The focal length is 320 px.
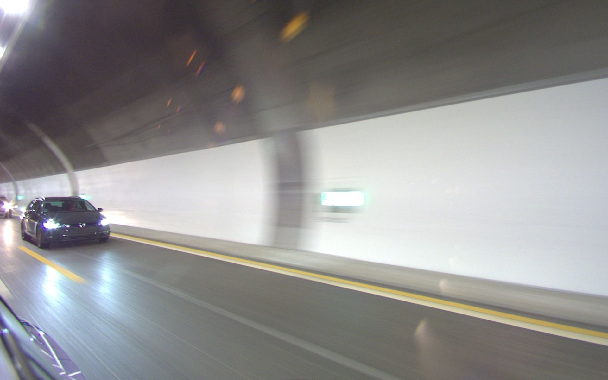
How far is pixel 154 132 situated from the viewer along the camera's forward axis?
1245 centimetres

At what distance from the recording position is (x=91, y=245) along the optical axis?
9.08m

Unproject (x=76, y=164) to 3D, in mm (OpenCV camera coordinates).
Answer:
(-14200, -1497, 20133)

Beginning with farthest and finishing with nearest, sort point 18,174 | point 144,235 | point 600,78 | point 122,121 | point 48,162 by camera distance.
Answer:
point 18,174, point 48,162, point 122,121, point 144,235, point 600,78

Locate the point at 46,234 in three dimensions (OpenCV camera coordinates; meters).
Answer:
(-8.08, 1.41, 10.07)

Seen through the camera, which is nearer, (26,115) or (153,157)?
(153,157)

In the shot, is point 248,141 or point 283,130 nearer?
point 283,130

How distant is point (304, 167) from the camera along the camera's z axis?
8263 millimetres

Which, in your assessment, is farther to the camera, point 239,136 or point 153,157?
point 153,157

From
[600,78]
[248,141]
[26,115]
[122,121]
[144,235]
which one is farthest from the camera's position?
[26,115]

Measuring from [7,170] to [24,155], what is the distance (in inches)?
464

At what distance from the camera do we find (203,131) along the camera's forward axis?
34.6ft

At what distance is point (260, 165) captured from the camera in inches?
367

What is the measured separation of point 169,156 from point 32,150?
60.8 feet

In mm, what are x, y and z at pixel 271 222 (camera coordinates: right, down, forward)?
(-778, 919, 8949)

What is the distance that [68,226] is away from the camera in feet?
34.4

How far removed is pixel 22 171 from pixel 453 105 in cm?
3773

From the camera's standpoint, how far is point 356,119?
6.96 m

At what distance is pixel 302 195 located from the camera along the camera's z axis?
8.36 meters

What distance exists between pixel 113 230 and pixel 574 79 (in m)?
14.6

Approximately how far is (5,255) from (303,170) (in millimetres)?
7793

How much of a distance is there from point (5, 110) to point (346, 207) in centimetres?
2335

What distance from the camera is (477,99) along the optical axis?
544 cm
